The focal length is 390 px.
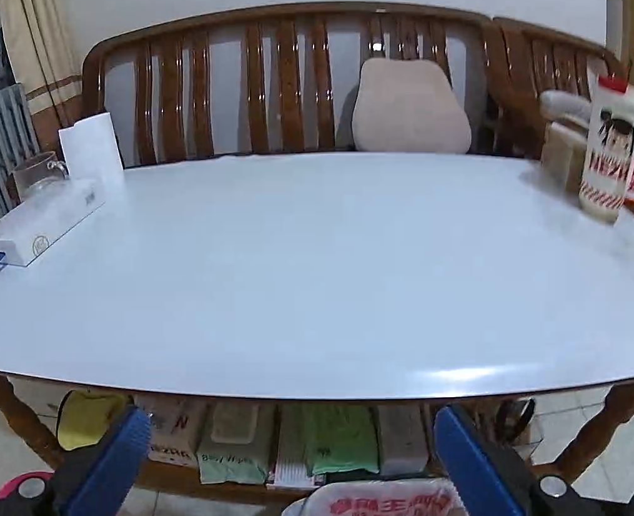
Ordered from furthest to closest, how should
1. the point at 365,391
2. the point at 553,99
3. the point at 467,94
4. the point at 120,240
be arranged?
the point at 467,94
the point at 553,99
the point at 120,240
the point at 365,391

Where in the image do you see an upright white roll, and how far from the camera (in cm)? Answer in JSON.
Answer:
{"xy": [90, 147], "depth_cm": 50.2}

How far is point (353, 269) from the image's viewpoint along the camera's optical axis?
1.124 ft

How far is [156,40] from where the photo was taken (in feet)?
4.167

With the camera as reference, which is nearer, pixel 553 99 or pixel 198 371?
pixel 198 371

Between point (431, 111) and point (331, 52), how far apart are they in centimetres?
45.1

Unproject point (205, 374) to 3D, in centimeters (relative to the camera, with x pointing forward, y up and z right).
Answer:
(24.9, -8.0, -7.7)

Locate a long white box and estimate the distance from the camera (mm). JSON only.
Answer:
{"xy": [46, 229], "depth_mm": 411}

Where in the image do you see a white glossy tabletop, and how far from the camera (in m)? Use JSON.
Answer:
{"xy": [308, 269], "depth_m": 0.346}

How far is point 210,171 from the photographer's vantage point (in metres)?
0.588

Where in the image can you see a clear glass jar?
(37, 176)

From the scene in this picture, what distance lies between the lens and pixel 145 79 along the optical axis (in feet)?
4.349

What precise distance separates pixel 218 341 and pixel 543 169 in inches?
23.76

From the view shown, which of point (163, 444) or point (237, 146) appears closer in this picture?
point (163, 444)

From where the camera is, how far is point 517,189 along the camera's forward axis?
0.499m

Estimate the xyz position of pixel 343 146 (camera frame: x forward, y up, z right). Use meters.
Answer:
(1.424, 0.428, 0.103)

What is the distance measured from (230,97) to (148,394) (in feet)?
4.561

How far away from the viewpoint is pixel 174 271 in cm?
35.4

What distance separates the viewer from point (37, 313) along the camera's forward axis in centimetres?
30.5

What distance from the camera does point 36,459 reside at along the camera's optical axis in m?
0.641

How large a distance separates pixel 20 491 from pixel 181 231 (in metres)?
0.391
